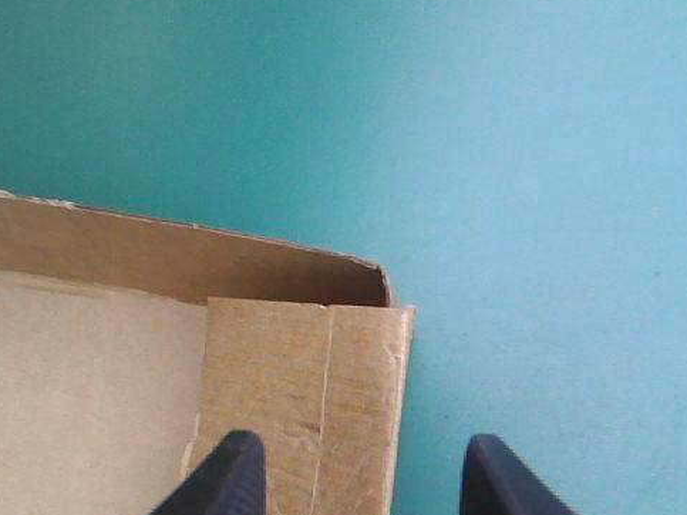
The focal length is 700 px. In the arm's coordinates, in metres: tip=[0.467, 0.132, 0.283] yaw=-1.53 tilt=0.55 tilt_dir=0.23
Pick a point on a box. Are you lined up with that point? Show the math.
Box: at (86, 346)
Going straight down, the gripper lands at: (404, 449)
Error right in the picture: about -0.155 m
Error up in the picture: about 0.046 m
Picture right, in the arm's axes = (cos(yaw), sin(yaw)) = (cos(-1.53), sin(-1.53)) = (0.041, -0.999)
Picture up, in the arm's axes = (-sin(yaw), cos(yaw)) = (0.999, 0.041)
Move = error right * picture right + error up * picture up = -0.155 * (0.041, -0.999) + 0.046 * (0.999, 0.041) = (0.040, 0.157) m
Target = tip + move = (0.467, 0.132) + (0.040, 0.157) = (0.507, 0.289) m
Length of the move = sqrt(0.040^2 + 0.157^2) = 0.162 m
Lined up (within 0.02 m)? 0.162 >= 0.02, so no
